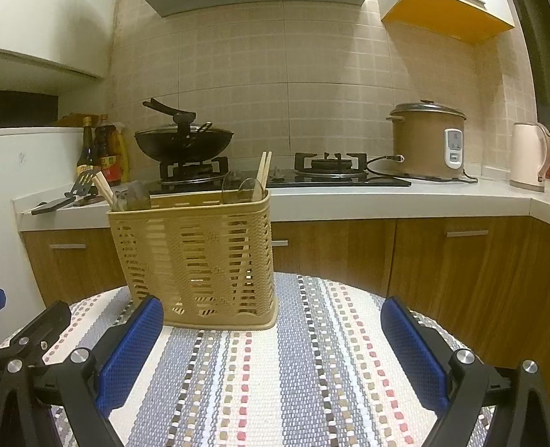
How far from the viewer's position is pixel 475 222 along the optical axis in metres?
0.503

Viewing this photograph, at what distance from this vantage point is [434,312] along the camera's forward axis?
585mm

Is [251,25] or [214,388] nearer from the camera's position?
[214,388]

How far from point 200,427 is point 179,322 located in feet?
0.479

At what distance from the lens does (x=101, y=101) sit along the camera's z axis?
3.040 ft

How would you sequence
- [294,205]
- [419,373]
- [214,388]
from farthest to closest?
[294,205], [214,388], [419,373]

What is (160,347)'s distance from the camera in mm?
253

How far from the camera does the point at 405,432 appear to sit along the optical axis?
0.139m

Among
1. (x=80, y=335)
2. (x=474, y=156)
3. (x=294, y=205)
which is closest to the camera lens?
(x=80, y=335)

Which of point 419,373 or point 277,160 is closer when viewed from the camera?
point 419,373

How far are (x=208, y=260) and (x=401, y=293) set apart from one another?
0.482 meters

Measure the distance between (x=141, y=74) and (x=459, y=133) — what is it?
121.8 cm

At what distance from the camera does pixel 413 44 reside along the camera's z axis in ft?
2.885

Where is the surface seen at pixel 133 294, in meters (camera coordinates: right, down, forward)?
(-0.174, 0.086, 0.291)

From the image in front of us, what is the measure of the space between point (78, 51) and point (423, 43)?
1.442m

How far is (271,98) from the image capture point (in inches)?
37.98

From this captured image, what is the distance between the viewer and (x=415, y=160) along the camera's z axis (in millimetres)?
730

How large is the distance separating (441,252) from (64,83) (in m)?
1.477

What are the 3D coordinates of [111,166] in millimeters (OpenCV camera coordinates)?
(-607, -215, 855)

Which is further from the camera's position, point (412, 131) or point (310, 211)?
point (412, 131)

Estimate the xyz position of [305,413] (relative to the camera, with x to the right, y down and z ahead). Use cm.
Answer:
(2.4, 15.0, 17.4)

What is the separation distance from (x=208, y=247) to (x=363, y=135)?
3.062ft

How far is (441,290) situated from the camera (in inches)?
22.18
